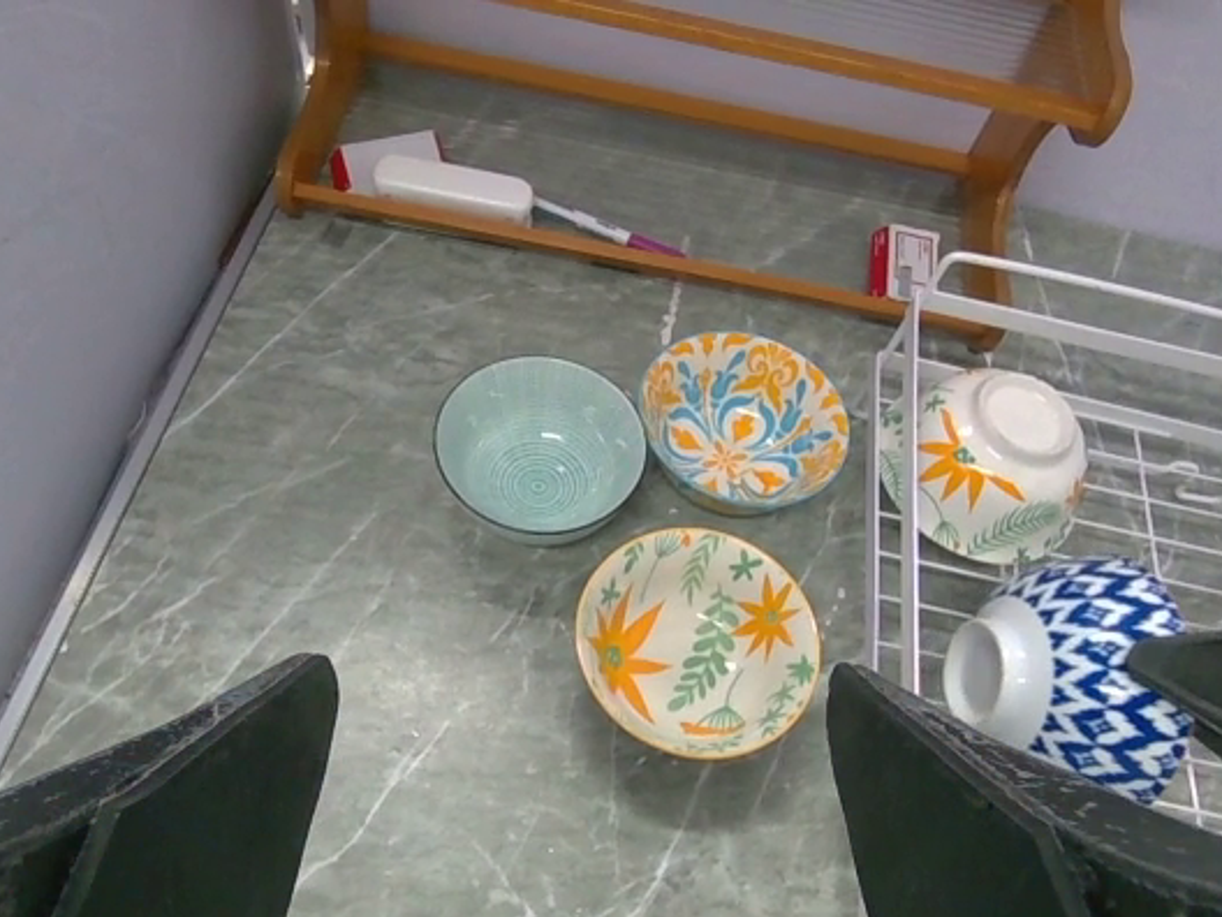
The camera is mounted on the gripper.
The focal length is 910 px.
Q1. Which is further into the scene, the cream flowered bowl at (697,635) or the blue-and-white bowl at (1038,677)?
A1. The cream flowered bowl is further.

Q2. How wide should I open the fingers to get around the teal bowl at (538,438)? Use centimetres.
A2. About 11.0 cm.

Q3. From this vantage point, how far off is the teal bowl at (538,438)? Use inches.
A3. It's about 20.0 in away.

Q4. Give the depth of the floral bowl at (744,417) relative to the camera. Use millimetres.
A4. Roughly 556 mm.

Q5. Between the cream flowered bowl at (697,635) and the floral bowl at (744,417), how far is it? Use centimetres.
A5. Close to 15.0 cm.

